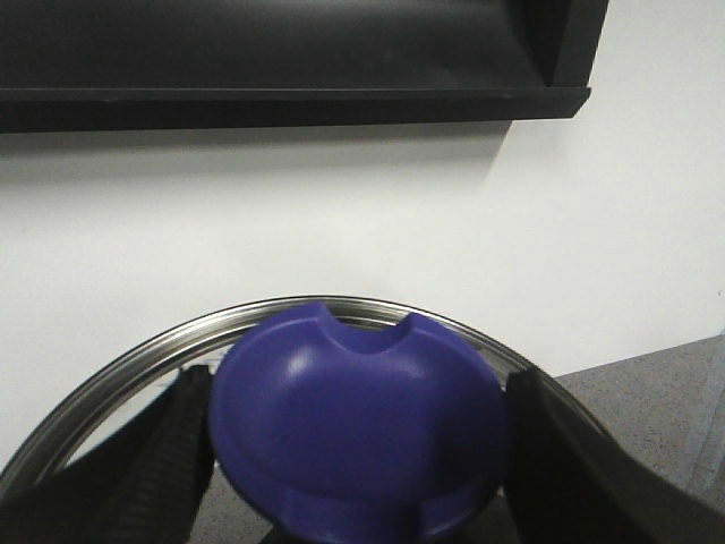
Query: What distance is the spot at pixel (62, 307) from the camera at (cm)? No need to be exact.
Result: ~37cm
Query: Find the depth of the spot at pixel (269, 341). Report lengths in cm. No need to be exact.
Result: ~12cm
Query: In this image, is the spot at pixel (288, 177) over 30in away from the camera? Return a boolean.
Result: False
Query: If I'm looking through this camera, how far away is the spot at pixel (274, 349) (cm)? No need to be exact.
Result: ~12cm
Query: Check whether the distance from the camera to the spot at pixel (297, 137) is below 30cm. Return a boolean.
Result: False
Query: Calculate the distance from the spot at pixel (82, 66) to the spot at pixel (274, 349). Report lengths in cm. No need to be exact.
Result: ~23cm
